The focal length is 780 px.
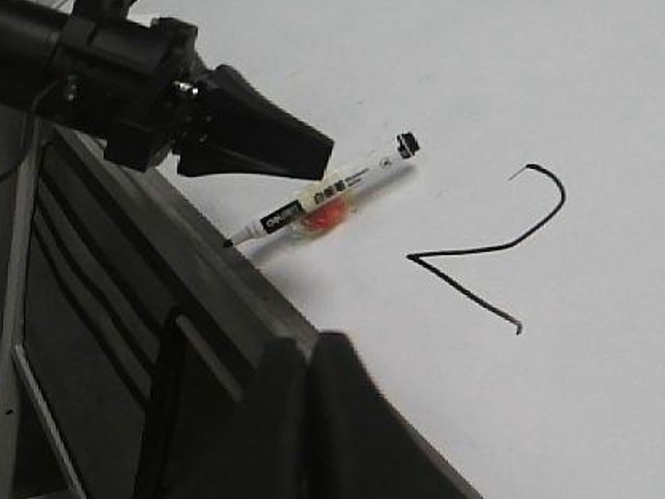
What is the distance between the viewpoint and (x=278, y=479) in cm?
7.8

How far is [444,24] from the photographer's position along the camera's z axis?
0.531 m

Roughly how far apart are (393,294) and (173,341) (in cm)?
29.3

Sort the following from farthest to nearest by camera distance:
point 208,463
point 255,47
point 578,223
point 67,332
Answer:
point 67,332, point 255,47, point 578,223, point 208,463

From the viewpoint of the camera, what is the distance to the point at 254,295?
48.0cm

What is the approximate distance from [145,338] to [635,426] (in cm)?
48.2

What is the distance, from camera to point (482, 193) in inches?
17.08

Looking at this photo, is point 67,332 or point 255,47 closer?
point 255,47

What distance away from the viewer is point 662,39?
1.411 ft

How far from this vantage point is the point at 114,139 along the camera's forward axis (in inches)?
13.44

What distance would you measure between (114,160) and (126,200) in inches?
11.63

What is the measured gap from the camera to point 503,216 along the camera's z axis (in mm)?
418

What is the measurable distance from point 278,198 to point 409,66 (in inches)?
5.02

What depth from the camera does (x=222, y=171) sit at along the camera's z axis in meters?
0.390

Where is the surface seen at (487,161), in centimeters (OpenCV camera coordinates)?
(8.8, -5.0, 44.4)

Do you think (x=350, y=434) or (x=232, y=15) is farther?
(x=232, y=15)

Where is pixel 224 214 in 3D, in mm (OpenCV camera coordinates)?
(-75, -24, 537)

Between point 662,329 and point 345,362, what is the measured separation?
0.279 m

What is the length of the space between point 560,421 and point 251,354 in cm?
20.7

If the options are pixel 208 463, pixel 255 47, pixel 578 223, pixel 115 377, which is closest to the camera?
pixel 208 463

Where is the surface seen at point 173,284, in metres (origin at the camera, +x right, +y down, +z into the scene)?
(-0.131, 0.029, 0.643)

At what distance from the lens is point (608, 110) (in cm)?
42.1

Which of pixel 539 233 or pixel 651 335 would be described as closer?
pixel 651 335
